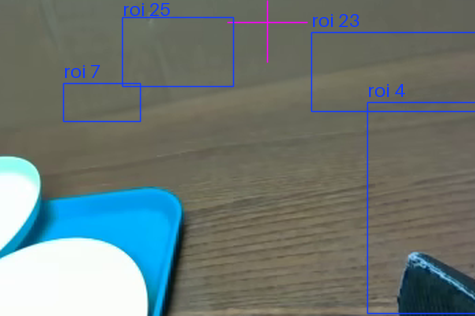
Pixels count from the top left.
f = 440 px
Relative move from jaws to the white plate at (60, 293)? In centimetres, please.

left 9.9, down 20.1, forward 18.4

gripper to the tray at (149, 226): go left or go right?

left

